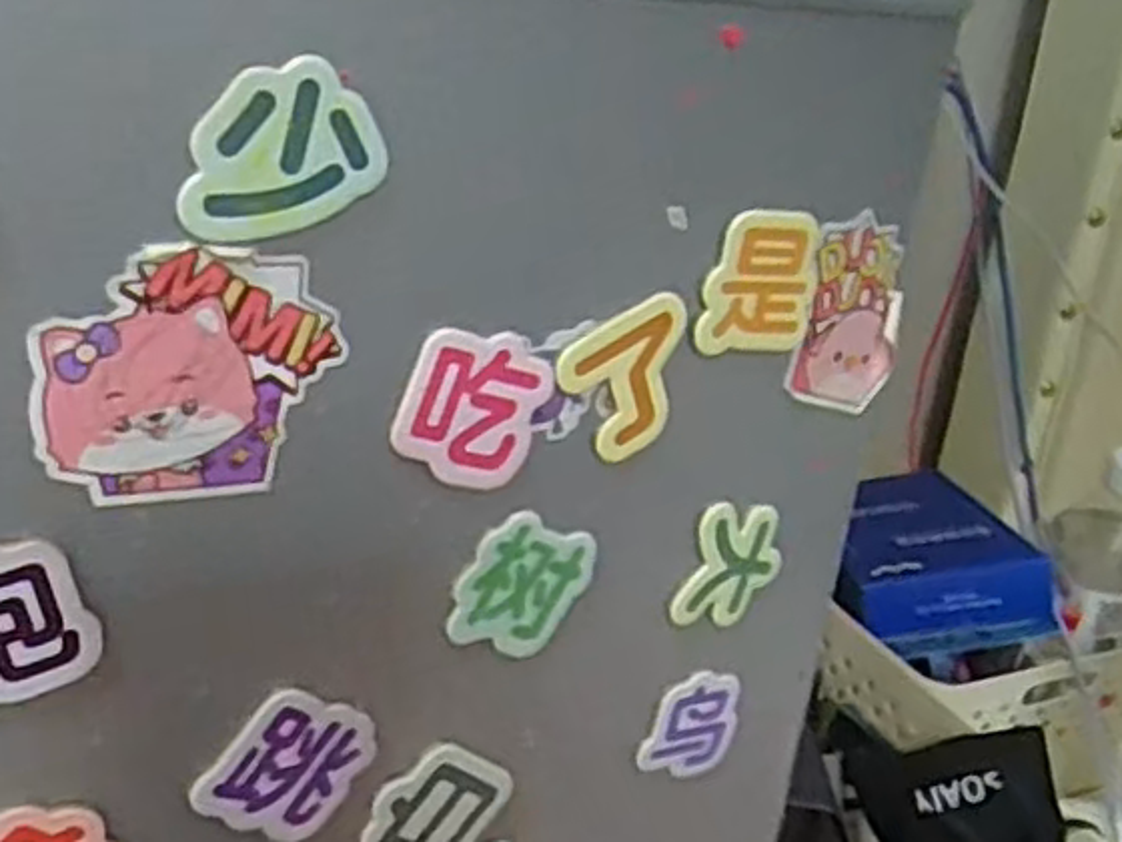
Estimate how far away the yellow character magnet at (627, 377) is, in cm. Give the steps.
Edges: (555, 383), (686, 308)
True size ≈ 3.3 cm
Size in the image = √((686 − 555)² + (383 − 308)²) = 151 px
Focal length ≈ 1190 px
Depth = focal length × true size / size in the image = 1190 × 3.3 / 151 = 26.0 cm
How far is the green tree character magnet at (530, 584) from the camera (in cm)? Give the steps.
Edges: (537, 514), (455, 644)
True size ≈ 3.5 cm
Size in the image = √((537 − 455)² + (644 − 514)²) = 154 px
Depth = focal length × true size / size in the image = 1190 × 3.5 / 154 = 27.0 cm
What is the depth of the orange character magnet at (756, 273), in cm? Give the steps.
Edges: (757, 208), (757, 351)
True size ≈ 3.3 cm
Size in the image = 351 − 208 = 143 px
Depth = focal length × true size / size in the image = 1190 × 3.3 / 143 = 27.5 cm
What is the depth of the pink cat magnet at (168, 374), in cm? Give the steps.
Edges: (26, 348), (348, 348)
True size ≈ 5.8 cm
Size in the image = 348 − 26 = 322 px
Depth = focal length × true size / size in the image = 1190 × 5.8 / 322 = 21.4 cm
